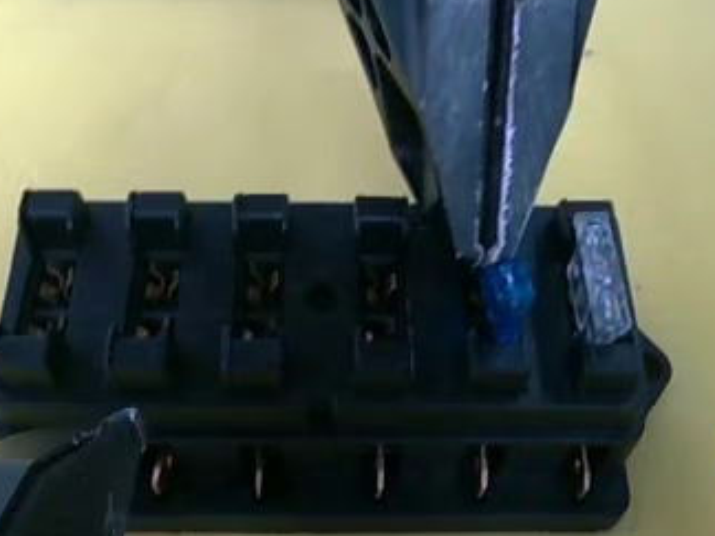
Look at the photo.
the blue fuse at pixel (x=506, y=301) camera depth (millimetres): 111
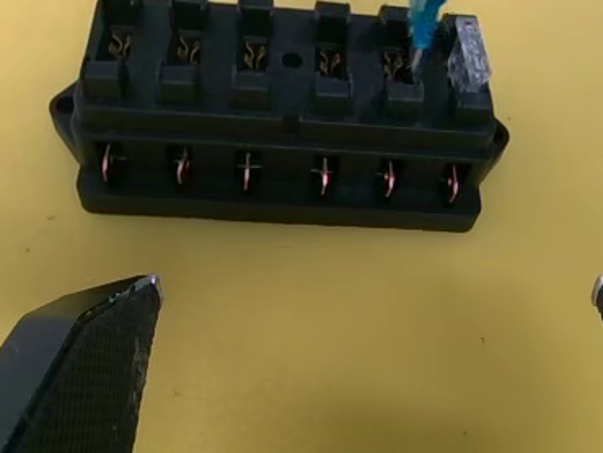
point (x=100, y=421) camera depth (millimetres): 76
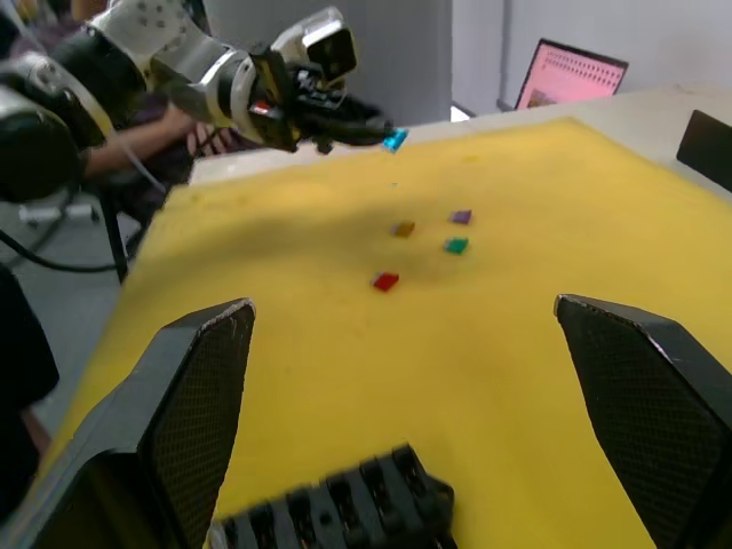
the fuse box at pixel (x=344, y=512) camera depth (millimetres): 174
